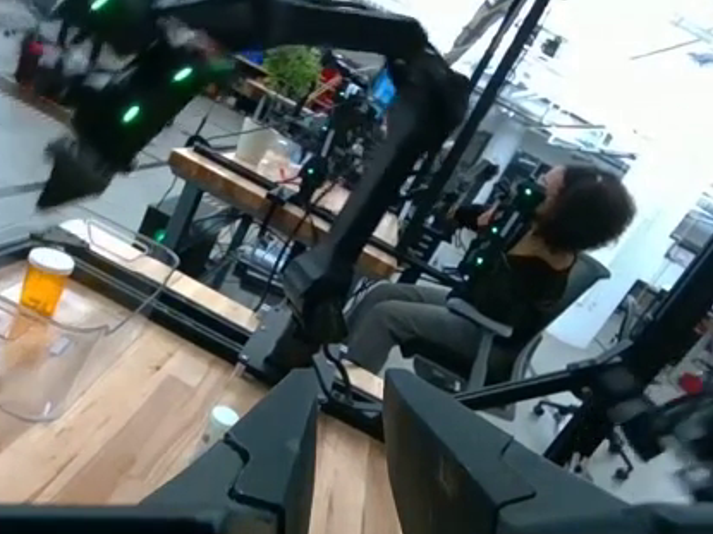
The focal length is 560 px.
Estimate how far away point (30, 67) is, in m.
4.78
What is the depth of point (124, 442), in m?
0.51
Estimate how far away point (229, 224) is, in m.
2.56
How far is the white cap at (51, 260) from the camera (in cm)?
56.0
